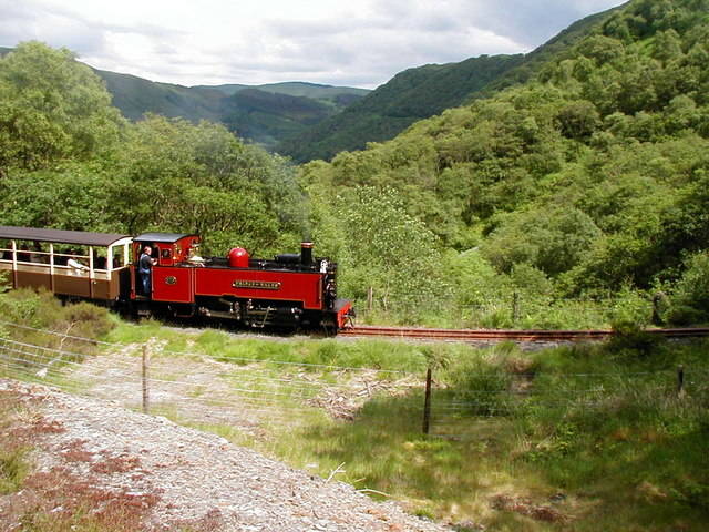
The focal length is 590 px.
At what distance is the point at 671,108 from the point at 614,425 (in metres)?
54.9

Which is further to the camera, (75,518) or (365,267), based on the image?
(365,267)

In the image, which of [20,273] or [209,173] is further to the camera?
[209,173]

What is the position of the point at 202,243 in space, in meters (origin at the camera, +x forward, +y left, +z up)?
(20.62, 5.35, 0.80)

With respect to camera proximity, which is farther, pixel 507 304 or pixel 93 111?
pixel 93 111

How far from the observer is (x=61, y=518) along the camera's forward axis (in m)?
5.71

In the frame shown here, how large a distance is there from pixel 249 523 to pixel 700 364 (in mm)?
10341

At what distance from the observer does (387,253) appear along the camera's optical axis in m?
24.2

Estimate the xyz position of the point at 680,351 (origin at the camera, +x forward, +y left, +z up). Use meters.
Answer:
(12.92, -7.18, -1.89)

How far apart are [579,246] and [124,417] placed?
2641cm

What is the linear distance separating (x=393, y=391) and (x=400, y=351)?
1.60 m

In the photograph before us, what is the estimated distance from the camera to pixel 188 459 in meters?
7.58

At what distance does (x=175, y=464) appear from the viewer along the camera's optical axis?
736cm

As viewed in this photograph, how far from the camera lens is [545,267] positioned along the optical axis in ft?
106

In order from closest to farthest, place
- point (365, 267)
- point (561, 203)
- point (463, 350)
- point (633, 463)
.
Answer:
point (633, 463), point (463, 350), point (365, 267), point (561, 203)

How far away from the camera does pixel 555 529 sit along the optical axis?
265 inches

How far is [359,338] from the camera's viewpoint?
15.2 metres

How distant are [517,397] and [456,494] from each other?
3.78 metres

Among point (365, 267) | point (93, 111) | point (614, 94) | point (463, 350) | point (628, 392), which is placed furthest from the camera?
point (614, 94)

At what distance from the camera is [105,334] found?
15086 millimetres

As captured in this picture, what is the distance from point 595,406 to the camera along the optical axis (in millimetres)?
9859

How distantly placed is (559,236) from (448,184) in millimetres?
25823

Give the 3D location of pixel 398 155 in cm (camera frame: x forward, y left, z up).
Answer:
(6406, -477, 1203)
